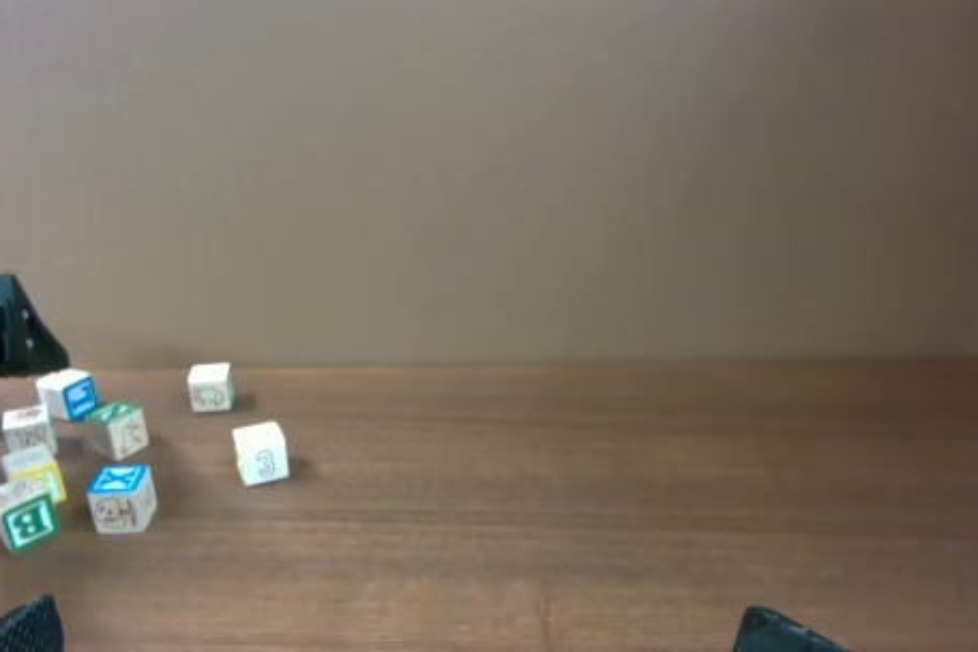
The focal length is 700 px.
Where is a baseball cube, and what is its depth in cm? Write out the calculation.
Pixel: (125, 485)
Edge pixels: (89, 499), (155, 499)
Apparent span = 155 - 89 = 66 px
Actual span: about 3.8 cm
Distance = focal length * actual span / apparent span = 700 * 3.8 / 66 = 40.3 cm
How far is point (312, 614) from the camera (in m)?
0.354
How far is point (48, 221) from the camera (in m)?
0.594
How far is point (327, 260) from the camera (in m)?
0.604
